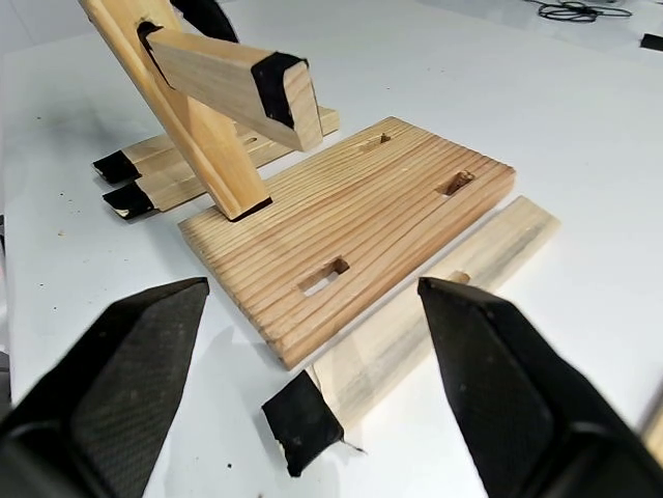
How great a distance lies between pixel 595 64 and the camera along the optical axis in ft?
1.21

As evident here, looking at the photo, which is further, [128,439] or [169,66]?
[169,66]

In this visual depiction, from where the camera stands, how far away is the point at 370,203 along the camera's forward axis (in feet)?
0.72

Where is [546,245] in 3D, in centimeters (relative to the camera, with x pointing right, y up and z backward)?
(14.9, 1.5, -21.3)

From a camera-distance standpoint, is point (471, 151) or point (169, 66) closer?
point (169, 66)

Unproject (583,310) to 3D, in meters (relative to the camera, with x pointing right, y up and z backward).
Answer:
(0.149, -0.025, -0.182)

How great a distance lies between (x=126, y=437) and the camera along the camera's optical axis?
0.06 metres

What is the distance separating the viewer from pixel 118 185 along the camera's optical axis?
0.29 m

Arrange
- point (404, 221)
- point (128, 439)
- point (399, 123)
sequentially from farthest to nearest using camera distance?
point (399, 123) > point (404, 221) > point (128, 439)

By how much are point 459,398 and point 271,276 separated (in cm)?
13.0

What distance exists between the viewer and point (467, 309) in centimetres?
7.3

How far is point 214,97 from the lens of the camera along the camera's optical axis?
0.13 meters

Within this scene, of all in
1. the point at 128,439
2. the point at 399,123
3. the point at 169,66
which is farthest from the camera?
the point at 399,123

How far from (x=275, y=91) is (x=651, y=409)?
216 millimetres

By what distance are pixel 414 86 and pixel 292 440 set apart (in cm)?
38.8

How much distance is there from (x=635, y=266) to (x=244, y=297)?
243 mm

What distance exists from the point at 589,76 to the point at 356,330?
1.382 ft

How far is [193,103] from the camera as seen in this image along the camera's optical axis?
0.591 feet

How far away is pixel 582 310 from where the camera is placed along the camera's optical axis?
0.18 metres

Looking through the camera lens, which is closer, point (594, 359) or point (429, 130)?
point (594, 359)

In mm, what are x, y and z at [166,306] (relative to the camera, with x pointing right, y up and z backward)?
(-39, -10, -77)

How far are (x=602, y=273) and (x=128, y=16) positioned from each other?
0.30m

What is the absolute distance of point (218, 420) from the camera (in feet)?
0.53
